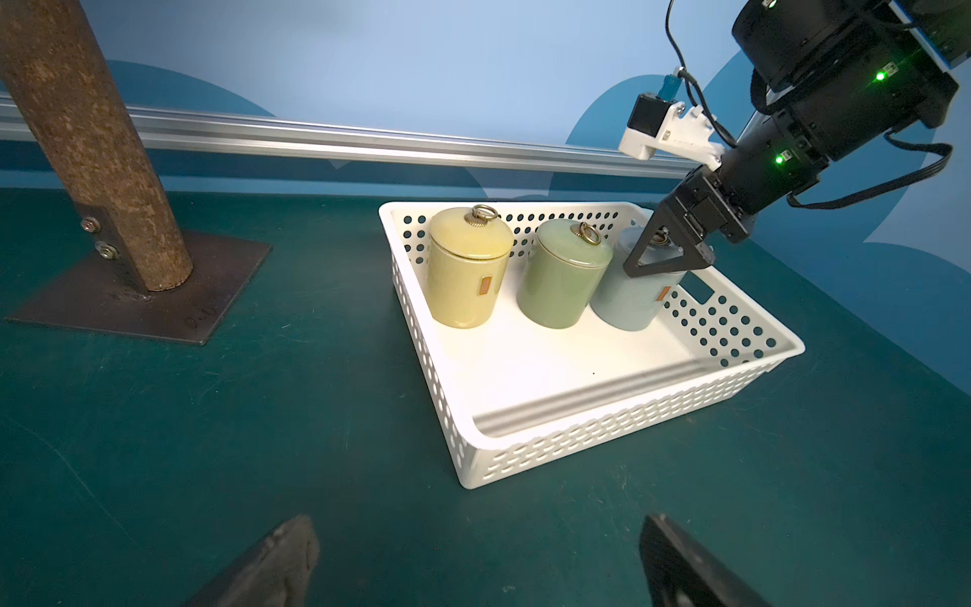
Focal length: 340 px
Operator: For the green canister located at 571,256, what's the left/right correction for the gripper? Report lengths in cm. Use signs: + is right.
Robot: +8.6
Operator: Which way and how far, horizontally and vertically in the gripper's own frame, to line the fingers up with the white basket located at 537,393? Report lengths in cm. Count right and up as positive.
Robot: (+5.3, -9.9)
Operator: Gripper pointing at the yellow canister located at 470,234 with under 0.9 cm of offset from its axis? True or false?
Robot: false
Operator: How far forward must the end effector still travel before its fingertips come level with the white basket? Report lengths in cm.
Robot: 18.7
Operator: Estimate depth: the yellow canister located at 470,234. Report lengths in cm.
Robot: 29.5
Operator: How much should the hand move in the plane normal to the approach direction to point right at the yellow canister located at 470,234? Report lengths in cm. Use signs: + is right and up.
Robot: (-0.7, +2.2)
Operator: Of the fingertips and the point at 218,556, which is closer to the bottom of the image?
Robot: the point at 218,556
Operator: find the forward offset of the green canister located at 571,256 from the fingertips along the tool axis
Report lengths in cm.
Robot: 24.7
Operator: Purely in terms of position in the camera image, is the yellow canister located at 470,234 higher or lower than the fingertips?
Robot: higher
